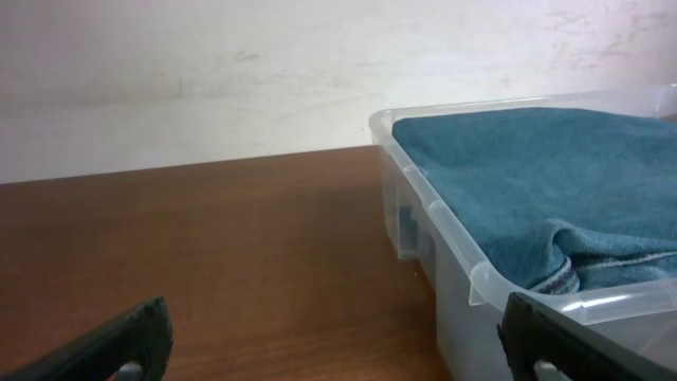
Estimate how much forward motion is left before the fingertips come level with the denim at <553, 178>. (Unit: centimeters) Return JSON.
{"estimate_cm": 17.5}
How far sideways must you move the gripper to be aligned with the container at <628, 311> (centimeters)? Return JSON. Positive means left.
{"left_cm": -12.1}
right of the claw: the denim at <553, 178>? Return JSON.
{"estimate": true}
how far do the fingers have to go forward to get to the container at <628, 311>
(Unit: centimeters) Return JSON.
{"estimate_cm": 3.4}
